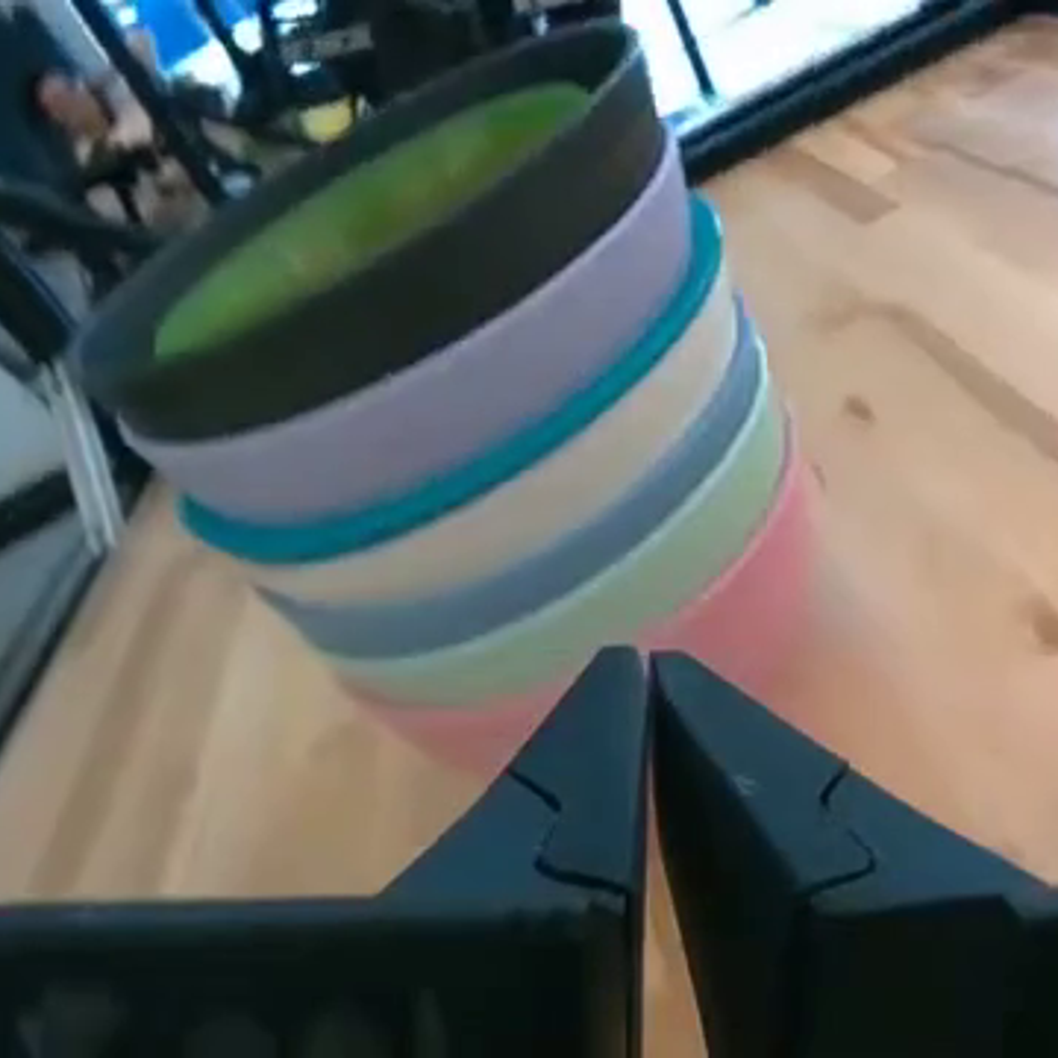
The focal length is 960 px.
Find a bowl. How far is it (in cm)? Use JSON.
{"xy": [392, 436], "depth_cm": 17.7}
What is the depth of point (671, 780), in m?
0.093
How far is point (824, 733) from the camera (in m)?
0.264
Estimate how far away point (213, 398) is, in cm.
17.7
